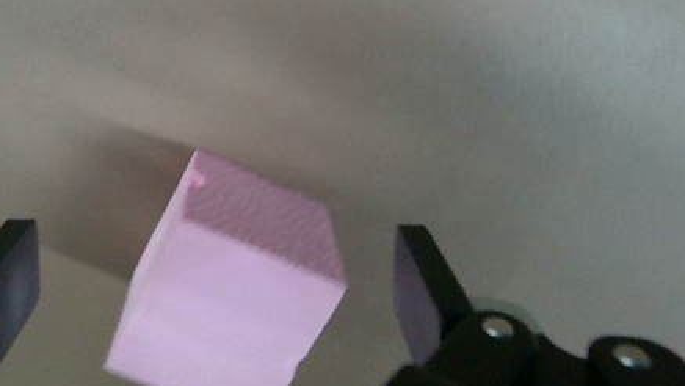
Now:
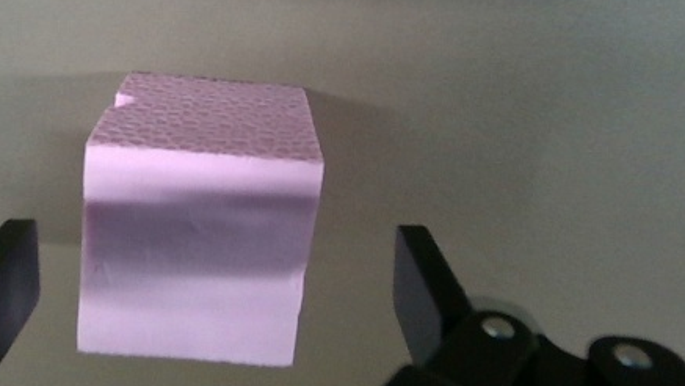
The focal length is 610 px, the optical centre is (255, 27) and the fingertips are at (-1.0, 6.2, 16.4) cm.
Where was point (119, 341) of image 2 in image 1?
[142, 370]
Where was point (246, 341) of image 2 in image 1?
out of view
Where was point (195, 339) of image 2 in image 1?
[200, 383]
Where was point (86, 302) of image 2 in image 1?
[126, 336]
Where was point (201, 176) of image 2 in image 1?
[252, 270]
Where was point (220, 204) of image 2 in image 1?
[258, 294]
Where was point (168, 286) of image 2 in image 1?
[195, 343]
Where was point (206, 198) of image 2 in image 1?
[249, 286]
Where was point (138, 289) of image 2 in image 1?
[171, 338]
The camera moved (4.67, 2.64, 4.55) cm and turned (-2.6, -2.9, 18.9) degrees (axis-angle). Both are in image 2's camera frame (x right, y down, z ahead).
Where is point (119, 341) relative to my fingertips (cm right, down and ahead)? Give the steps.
Match in image 1: (142, 370)
Lens distortion: small
Corrected for the turn = (142, 370) rotated by (2.6, 2.9, -18.9) degrees = (285, 346)
Parallax in x = 285 - 119 = 166 px
Pixels from centre = 285 - 255 = 30 px
Depth = (focal length * move right - pixels from centre * move ahead) / parallax = (610 * 4.67 - 30 * 4.55) / 166 = (2848.7 - 136.5) / 166 = 2712.2 / 166 = 16.3 cm
Right of the camera = (x - centre x) * depth / focal length = (119 - 255) * 16.3 / 610 = -3.6 cm
Down from the camera = (y - centre y) * depth / focal length = (341 - 27) * 16.3 / 610 = 8.4 cm
Offset = (right, down, depth) - fingertips = (-3.6, 8.4, 16.3) - (-1.0, 6.2, 16.4) = (-2.6, 2.2, -0.1) cm
Between the fingers? no
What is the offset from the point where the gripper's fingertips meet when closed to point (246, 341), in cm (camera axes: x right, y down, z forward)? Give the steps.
Match in image 1: out of view, so can't triangulate
Estimated depth: about 16.4 cm
Right of the camera = (x - centre x) * depth / focal length = (246 - 255) * 16.4 / 610 = -0.2 cm
Down from the camera = (y - centre y) * depth / focal length = (341 - 27) * 16.4 / 610 = 8.4 cm
Offset = (right, down, depth) - fingertips = (-0.2, 8.4, 16.4) - (-1.0, 6.2, 16.4) = (0.8, 2.2, 0.0) cm
Between the fingers? no
